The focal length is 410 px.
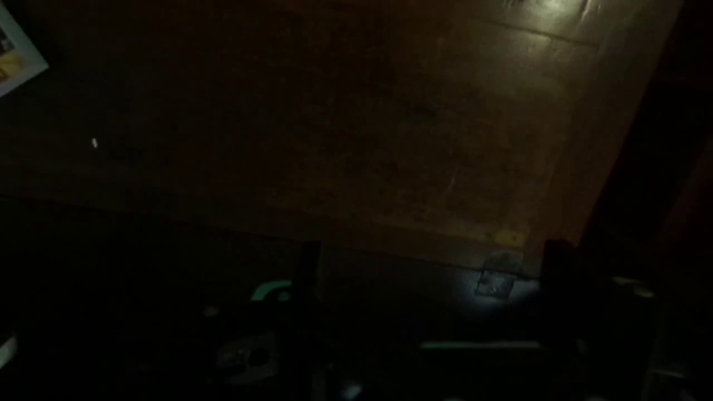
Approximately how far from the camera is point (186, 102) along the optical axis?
405mm

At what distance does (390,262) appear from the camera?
47.7 centimetres

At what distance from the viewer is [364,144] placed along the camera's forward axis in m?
0.42

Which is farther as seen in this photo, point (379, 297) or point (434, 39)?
point (379, 297)

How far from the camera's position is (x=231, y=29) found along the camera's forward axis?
0.38 metres

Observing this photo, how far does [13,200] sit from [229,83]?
27.7 centimetres

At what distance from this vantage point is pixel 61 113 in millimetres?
407

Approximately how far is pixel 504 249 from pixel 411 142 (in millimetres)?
170

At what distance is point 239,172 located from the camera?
43.4 cm

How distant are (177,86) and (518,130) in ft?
1.14

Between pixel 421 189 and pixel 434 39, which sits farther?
pixel 421 189

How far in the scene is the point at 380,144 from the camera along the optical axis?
0.43 metres

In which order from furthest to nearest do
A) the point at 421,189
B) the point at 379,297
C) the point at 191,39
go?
the point at 379,297
the point at 421,189
the point at 191,39

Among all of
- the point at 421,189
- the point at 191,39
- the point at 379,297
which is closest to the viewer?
the point at 191,39

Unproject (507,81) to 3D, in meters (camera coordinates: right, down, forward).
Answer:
(0.146, -0.121, 0.405)

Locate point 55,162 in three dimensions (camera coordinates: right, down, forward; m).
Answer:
(-0.317, -0.042, 0.427)

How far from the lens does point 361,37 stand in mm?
386

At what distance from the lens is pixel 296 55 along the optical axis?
39.1cm

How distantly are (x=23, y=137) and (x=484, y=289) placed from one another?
527mm

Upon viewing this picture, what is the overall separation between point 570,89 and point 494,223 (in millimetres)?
158

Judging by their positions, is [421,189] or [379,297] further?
[379,297]

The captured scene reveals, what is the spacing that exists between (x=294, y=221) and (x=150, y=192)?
0.514 ft

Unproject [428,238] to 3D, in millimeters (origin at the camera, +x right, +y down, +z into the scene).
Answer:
(79, 40, 467)
